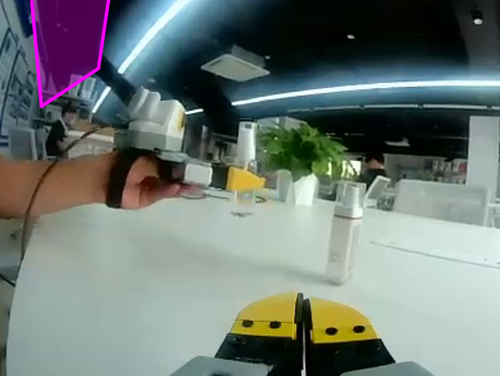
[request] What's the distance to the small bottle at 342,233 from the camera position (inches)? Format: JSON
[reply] {"result_in": 11.1}
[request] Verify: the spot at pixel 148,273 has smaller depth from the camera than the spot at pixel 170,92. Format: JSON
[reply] {"result": true}
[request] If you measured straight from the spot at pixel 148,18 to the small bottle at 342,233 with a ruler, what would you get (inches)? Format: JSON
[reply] {"result_in": 158.0}
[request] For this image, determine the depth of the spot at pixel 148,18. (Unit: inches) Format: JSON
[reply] {"result_in": 119.9}
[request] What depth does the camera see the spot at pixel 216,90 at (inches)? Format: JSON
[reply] {"result_in": 206.4}
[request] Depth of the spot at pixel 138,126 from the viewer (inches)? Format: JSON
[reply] {"result_in": 11.7}
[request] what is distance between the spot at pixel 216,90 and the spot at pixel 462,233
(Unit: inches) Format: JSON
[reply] {"result_in": 208.5}
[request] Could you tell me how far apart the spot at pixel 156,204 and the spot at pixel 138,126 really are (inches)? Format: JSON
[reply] {"result_in": 16.0}
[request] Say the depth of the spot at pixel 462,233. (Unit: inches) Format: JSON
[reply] {"result_in": 23.3}
